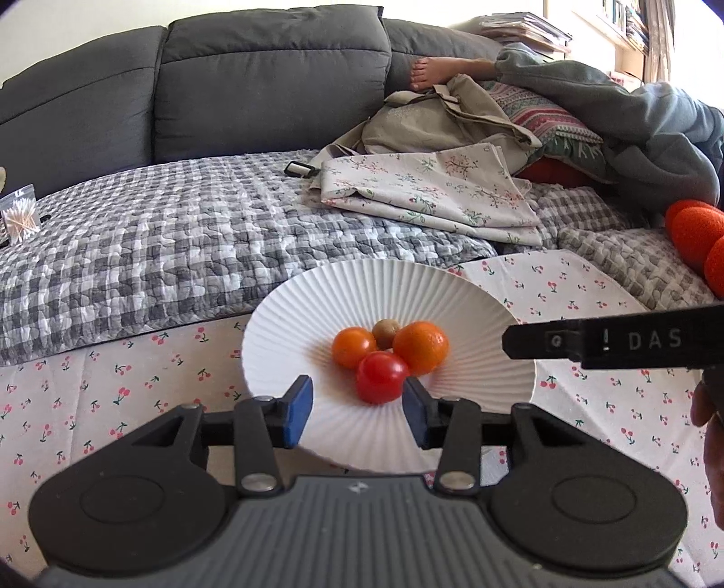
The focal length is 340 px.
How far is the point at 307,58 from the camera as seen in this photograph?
650 millimetres

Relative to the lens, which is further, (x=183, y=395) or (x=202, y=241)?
(x=202, y=241)

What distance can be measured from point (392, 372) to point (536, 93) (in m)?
0.696

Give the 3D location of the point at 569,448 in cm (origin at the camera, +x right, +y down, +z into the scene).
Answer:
(5.0, 3.4, 6.3)

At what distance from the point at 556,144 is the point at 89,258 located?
2.519 feet

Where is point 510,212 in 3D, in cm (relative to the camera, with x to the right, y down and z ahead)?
(21.9, -13.1, 43.8)

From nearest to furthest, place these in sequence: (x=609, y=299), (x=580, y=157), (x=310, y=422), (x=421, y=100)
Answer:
1. (x=310, y=422)
2. (x=609, y=299)
3. (x=580, y=157)
4. (x=421, y=100)

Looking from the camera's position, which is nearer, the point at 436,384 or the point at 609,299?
the point at 436,384

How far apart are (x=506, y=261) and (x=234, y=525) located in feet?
1.303

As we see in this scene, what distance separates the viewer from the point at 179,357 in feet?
0.865

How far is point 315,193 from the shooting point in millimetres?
436

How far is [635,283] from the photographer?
1.110 ft

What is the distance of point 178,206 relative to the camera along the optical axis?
375 millimetres

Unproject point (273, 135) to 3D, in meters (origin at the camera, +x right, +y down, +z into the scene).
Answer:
(-0.191, -0.382, 0.677)

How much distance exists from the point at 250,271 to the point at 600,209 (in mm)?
633

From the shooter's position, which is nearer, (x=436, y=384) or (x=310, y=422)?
(x=310, y=422)

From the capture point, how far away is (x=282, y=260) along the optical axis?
0.329 metres

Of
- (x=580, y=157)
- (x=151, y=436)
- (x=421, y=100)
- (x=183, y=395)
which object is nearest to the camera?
(x=151, y=436)

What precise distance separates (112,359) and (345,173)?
0.391m

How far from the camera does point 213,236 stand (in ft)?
1.074

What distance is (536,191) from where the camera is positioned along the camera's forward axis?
53.8 cm

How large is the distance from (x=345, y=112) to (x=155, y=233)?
0.571 meters

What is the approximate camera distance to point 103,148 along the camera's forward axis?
560 millimetres
